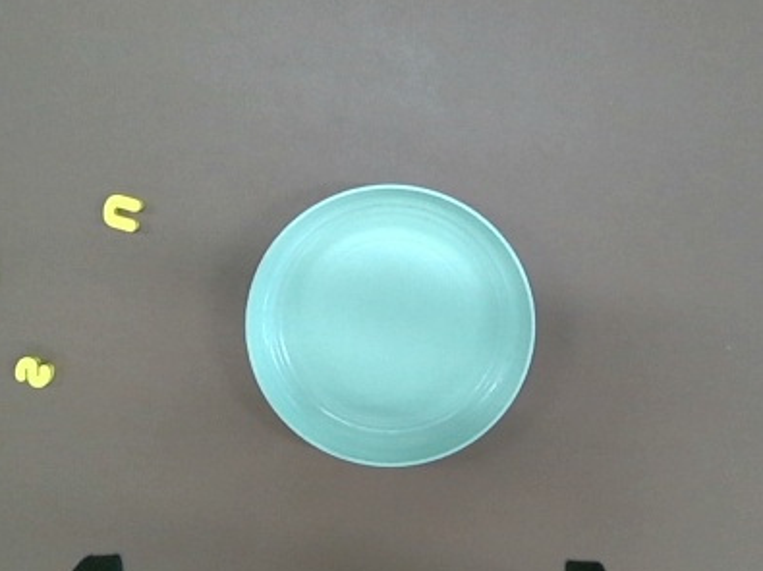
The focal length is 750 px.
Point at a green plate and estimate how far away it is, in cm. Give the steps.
Location: (391, 325)
Edge pixels: (246, 326), (536, 326)
Size in pixels = 536 - 246 = 290 px
Physical size ≈ 19.9 cm
Depth = focal length · physical size / size in pixels = 750 · 19.9 / 290 = 51.5 cm
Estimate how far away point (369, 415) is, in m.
0.55
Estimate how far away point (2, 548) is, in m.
0.57
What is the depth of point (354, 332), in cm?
53.5
